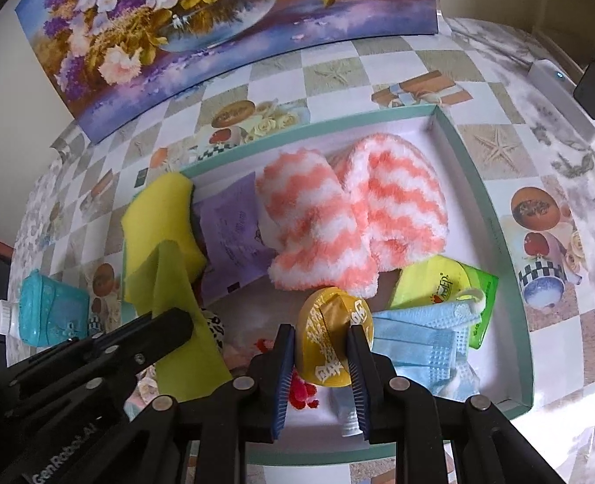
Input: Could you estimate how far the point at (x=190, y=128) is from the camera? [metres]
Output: 0.286 metres.
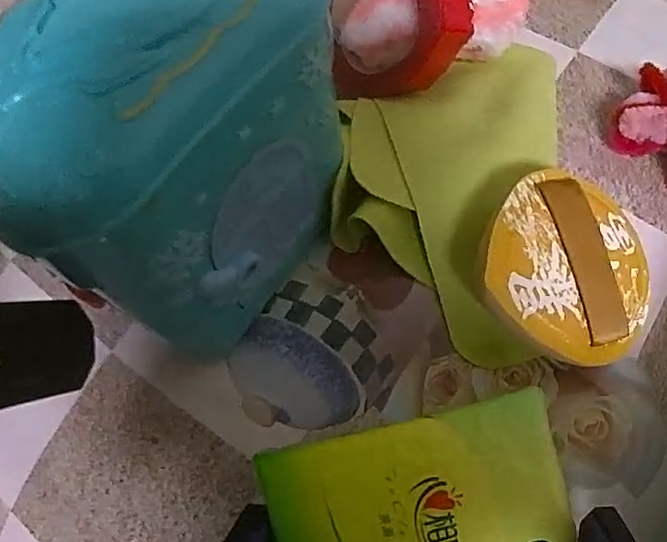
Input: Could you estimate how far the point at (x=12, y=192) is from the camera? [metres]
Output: 0.085 metres.
